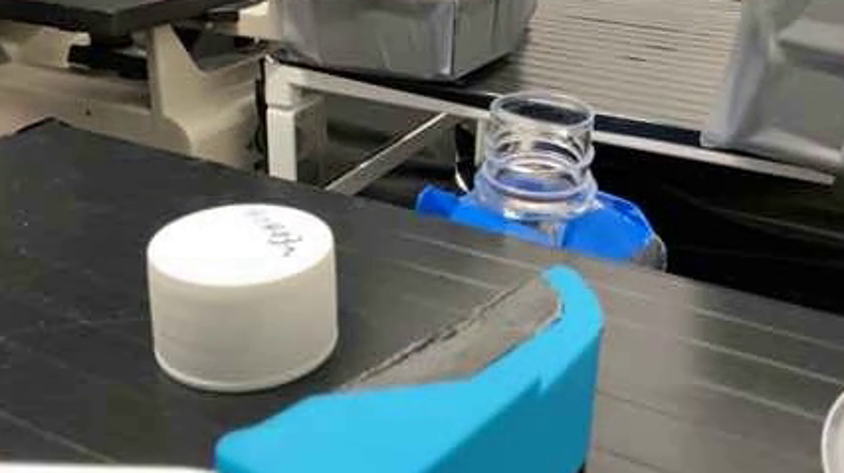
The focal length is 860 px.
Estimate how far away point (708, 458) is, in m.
0.162
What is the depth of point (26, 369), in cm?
18.3
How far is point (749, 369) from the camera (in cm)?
18.9
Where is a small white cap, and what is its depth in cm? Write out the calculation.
Location: (242, 274)
Opposite edges: (151, 303), (335, 293)
Apparent size = √((335 − 151)² + (303 − 293)²) = 184 px
Real size ≈ 3.7 cm
Distance from the camera = focal length × real size / apparent size = 860 × 3.7 / 184 = 17.3 cm
